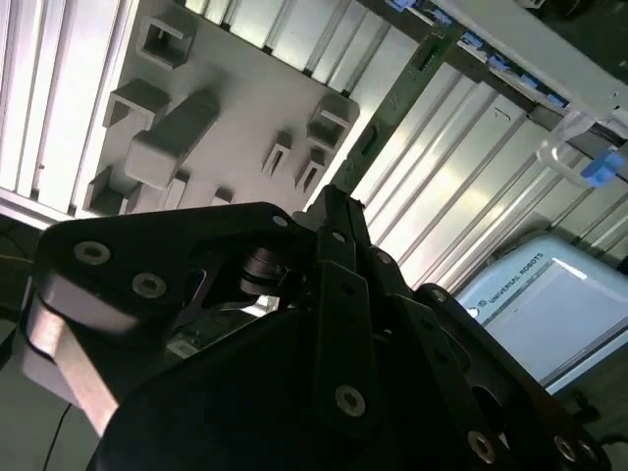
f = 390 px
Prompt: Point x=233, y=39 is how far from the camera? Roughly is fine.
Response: Roughly 33 centimeters.

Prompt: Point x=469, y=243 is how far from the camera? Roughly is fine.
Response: Roughly 45 centimeters.

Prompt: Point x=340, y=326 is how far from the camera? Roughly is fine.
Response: Roughly 8 centimeters.

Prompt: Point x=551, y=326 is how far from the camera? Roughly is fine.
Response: Roughly 48 centimeters.

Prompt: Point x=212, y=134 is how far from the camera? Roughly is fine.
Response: Roughly 37 centimeters.

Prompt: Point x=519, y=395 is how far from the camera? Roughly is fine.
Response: Roughly 10 centimeters.

